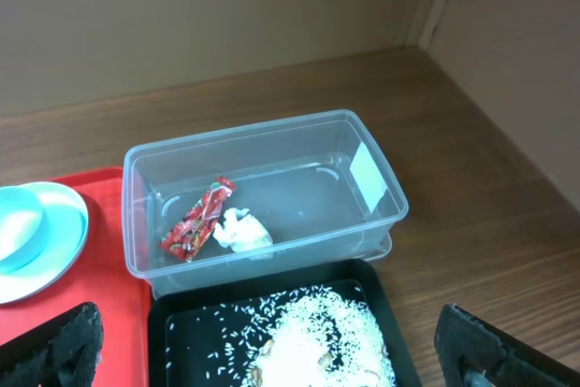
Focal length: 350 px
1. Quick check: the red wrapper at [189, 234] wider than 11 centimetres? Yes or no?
No
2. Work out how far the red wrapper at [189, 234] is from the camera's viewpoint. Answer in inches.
That's 18.2 inches.
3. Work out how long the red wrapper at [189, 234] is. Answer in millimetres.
I'd guess 129 millimetres.
